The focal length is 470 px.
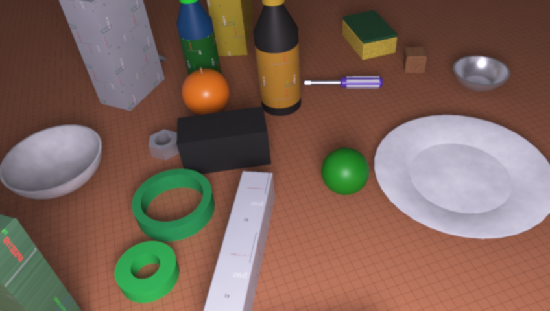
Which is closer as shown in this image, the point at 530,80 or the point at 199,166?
the point at 199,166

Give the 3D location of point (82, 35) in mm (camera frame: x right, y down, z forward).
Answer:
(-275, -171, 674)

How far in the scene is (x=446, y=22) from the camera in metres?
0.877

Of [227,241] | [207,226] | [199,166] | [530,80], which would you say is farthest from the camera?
[530,80]

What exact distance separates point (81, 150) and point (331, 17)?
20.84 inches

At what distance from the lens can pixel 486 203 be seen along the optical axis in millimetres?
556

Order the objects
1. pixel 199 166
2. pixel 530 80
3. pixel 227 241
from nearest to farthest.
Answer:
1. pixel 227 241
2. pixel 199 166
3. pixel 530 80

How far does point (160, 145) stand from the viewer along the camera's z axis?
2.130 ft

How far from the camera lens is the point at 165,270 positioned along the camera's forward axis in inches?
19.79

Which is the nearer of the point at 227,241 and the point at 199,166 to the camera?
the point at 227,241

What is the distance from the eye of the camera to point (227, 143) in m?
0.601

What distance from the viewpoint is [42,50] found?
91.0cm

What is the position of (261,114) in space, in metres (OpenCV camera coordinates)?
(-0.018, -0.054, 0.622)

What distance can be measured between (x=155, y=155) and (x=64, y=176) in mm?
124

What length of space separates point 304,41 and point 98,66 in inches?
14.29

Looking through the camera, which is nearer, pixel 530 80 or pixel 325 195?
pixel 325 195

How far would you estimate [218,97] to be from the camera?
2.252 feet

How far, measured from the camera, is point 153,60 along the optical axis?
76.6 centimetres

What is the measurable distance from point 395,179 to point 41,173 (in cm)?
47.6

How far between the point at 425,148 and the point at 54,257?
0.482m

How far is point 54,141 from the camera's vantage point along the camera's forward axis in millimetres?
669

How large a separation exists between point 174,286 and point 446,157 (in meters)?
0.376

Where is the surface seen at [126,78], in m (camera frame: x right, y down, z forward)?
(-0.226, -0.118, 0.718)
